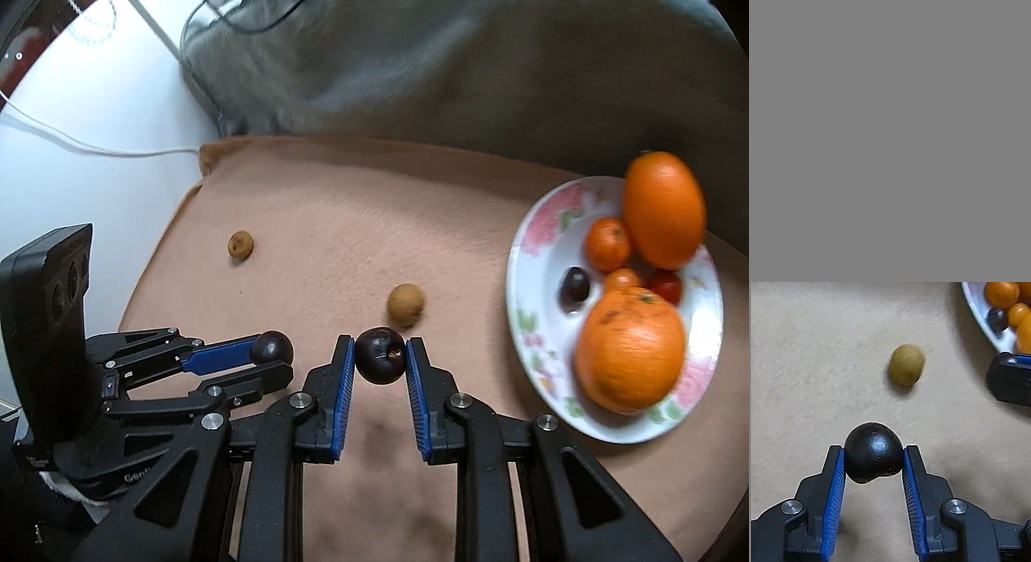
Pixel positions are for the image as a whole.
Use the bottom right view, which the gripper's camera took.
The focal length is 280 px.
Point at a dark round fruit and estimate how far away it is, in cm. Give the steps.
Position in the image: (873, 452)
Endpoints: (864, 423), (879, 477)
Apparent size = sqrt((879 - 864)^2 + (477 - 423)^2) = 56 px
True size ≈ 2.4 cm
Distance from the camera = focal length * true size / apparent size = 280 * 2.4 / 56 = 12.0 cm
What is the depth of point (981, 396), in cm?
22.1
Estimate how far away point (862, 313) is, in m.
0.218
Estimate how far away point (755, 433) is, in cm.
16.4
